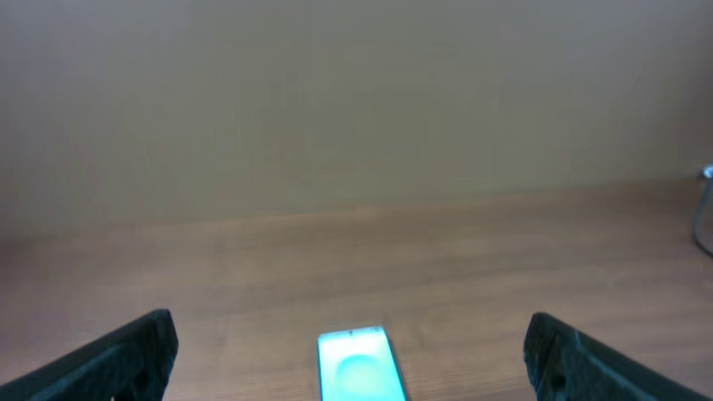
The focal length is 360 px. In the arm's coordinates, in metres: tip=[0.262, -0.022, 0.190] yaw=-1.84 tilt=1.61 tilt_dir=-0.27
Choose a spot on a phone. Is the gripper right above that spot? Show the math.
Phone: at (360, 378)
Where the gripper would land: below the image
Offset right in the image ≈ -0.003 m
Offset up in the image ≈ 0.149 m
Image right, in the arm's axes = (cos(yaw), sin(yaw)) = (cos(-1.84), sin(-1.84)) = (-0.266, -0.964)
Image up, in the arm's axes = (-sin(yaw), cos(yaw)) = (0.964, -0.266)
Move = offset right · image right + offset up · image up = -0.003 · (-0.266, -0.964) + 0.149 · (0.964, -0.266) = (0.144, -0.037) m
Goal = tip + move = (0.262, -0.022) + (0.144, -0.037) = (0.406, -0.059) m
Distance to move = √(0.144² + (-0.037)²) = 0.149 m
Lined up (within 0.02 m)? 0.149 ≥ 0.02, so no
